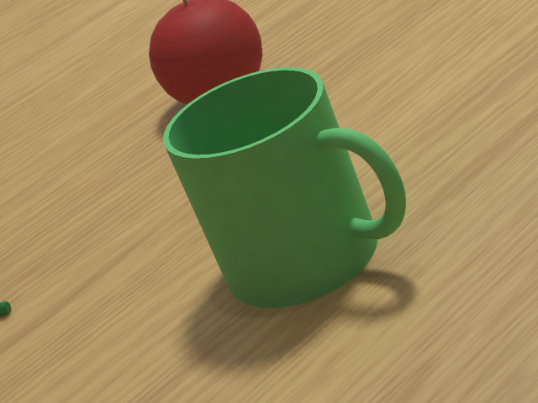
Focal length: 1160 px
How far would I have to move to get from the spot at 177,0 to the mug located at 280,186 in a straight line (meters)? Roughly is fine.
~0.54 m.
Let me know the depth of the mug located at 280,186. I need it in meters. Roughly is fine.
~0.56 m.
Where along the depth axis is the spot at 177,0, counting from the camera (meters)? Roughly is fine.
~1.06 m.
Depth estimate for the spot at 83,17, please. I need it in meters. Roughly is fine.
~1.11 m.
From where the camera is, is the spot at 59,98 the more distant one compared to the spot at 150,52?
Yes.
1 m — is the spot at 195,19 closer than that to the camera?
Yes.
